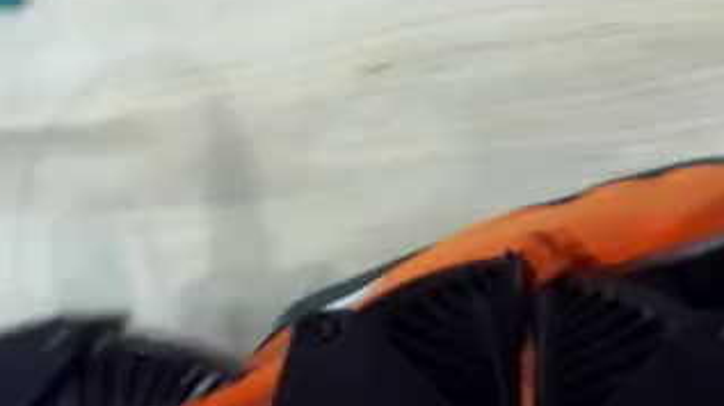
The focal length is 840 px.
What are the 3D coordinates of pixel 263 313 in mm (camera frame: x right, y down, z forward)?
(-44, 51, 402)

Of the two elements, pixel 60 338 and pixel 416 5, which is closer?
pixel 60 338

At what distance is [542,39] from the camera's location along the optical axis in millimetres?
320

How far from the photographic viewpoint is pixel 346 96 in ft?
1.237

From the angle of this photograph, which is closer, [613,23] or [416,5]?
[613,23]

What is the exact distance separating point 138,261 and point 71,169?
72 mm

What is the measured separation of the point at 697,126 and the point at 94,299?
328 mm

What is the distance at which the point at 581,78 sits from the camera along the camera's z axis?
0.310m

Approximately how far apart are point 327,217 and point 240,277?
0.058 meters

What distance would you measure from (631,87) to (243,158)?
7.60 inches

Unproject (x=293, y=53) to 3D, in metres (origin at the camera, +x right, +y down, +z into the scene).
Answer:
(-0.030, -0.069, 0.396)

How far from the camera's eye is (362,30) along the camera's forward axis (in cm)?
37.3

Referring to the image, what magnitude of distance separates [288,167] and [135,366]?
13.2 centimetres

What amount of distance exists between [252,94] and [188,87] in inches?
1.69

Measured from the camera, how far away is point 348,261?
373 millimetres

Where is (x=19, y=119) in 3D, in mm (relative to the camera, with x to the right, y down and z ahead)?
(-189, -47, 516)

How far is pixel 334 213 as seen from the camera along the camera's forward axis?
379 millimetres

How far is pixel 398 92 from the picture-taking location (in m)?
0.360

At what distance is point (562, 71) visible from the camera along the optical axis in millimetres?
314

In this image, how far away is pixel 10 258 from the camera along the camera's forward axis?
0.516 metres
